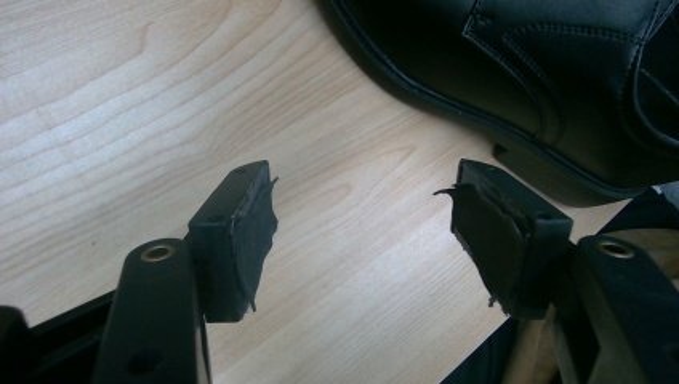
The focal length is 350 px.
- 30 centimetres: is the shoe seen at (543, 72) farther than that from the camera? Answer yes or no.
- no
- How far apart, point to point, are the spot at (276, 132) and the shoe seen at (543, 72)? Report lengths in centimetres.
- Close to 14.2 centimetres.
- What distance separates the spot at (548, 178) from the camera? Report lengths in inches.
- The depth is 8.9 inches.
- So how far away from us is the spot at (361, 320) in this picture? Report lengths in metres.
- It's 0.196 metres away.
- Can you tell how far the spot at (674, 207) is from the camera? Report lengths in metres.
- Somewhere near 0.348 metres.
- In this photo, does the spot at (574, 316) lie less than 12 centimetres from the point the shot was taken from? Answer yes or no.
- yes
